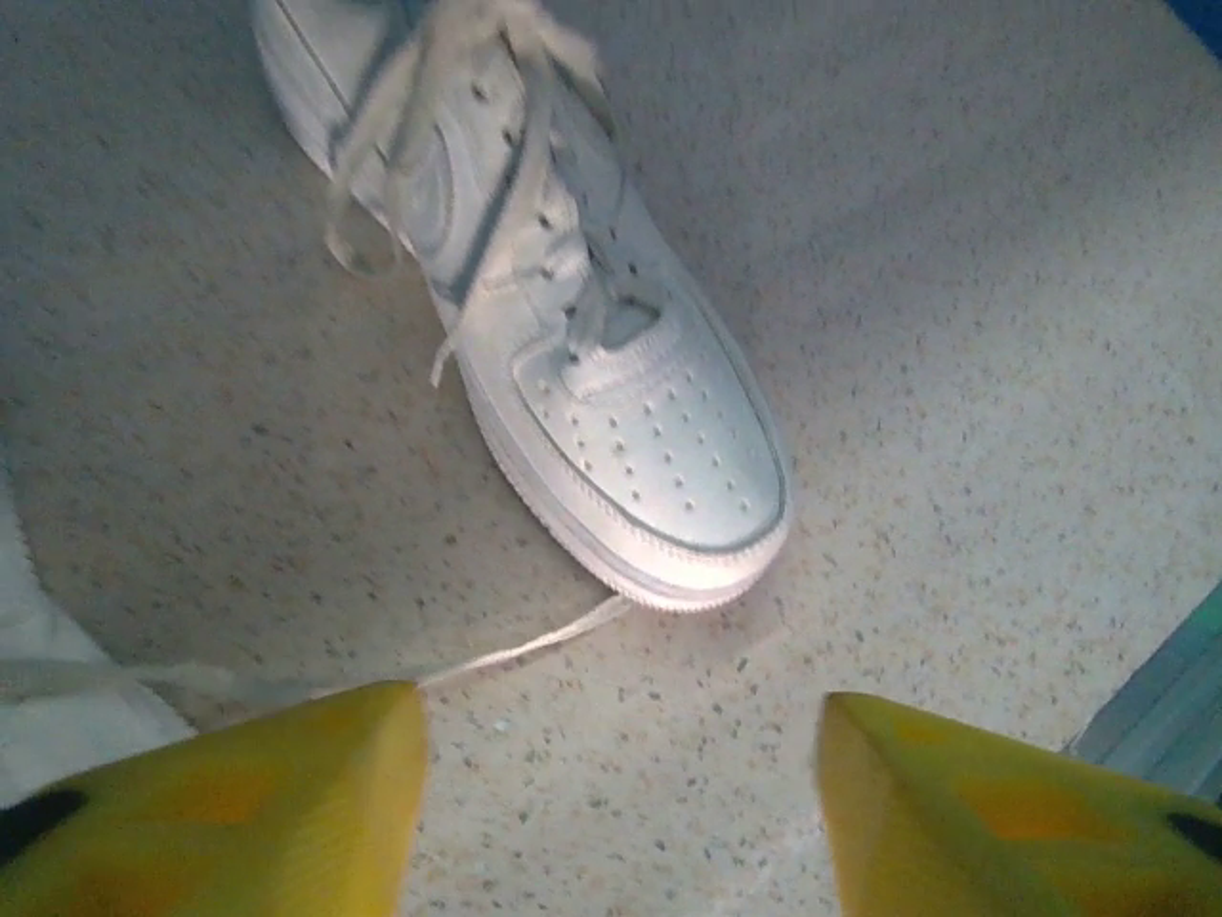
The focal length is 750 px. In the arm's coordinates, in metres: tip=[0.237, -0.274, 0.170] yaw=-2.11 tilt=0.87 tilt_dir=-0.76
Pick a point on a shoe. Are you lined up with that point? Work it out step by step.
Shoe: at (650, 440)
Spot straight below the gripper: (495, 736)
Gap right in the picture ≈ 0.033 m
Gap up in the picture ≈ 0.081 m
Picture right, in the arm's axes = (cos(yaw), sin(yaw)) = (cos(-2.11), sin(-2.11)) = (-0.513, -0.858)
Picture up, in the arm's axes = (-sin(yaw), cos(yaw)) = (0.858, -0.513)
Move = gap right × picture right + gap up × picture up = 0.033 × (-0.513, -0.858) + 0.081 × (0.858, -0.513) = (0.053, -0.070) m
Goal = tip + move = (0.237, -0.274) + (0.053, -0.070) = (0.290, -0.344) m
Distance to move = √(0.053² + (-0.070)²) = 0.088 m
Lined up (within 0.02 m)? 0.088 ≥ 0.02, so no
